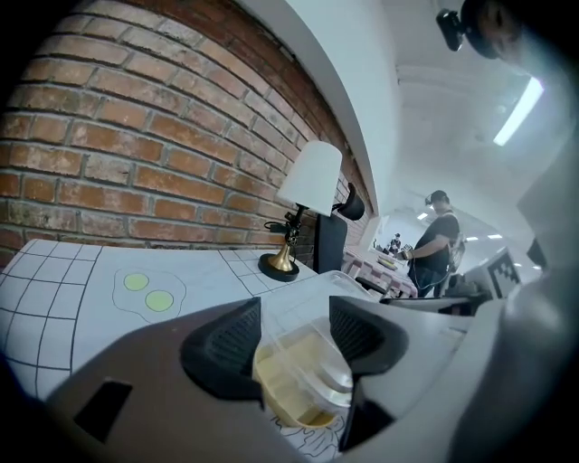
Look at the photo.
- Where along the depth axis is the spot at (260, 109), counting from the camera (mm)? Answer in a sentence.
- From the viewpoint of this photo, the spot at (260, 109) is 323 millimeters away.
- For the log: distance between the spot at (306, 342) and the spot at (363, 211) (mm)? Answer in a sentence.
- The distance separating the spot at (306, 342) and the spot at (363, 211) is roughly 847 millimeters.
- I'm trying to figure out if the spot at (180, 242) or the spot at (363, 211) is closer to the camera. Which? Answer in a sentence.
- Between the spot at (180, 242) and the spot at (363, 211), the lens is nearest to the spot at (180, 242).
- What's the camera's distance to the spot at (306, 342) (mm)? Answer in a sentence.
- The spot at (306, 342) appears at a camera distance of 195 millimeters.
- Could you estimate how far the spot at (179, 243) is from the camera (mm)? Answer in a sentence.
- The spot at (179, 243) sits 314 millimeters from the camera.
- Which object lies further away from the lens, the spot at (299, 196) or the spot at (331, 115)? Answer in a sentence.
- Comparing the spot at (299, 196) with the spot at (331, 115), the object at greater depth is the spot at (331, 115).
